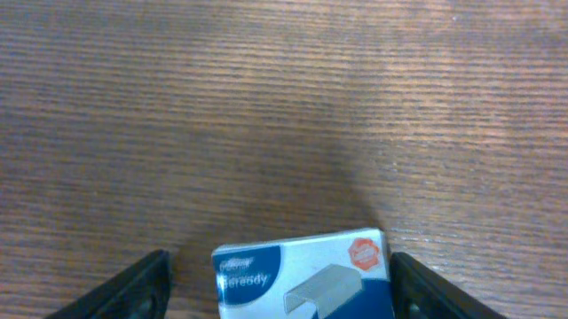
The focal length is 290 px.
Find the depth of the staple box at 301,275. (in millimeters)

82 mm.

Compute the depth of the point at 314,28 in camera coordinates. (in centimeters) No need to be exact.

11 cm.

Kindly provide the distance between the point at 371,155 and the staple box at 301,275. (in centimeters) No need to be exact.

5 cm.

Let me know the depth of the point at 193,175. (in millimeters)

103 mm.

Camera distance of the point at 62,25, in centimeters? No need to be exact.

11 cm.

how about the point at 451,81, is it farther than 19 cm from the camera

Nope.

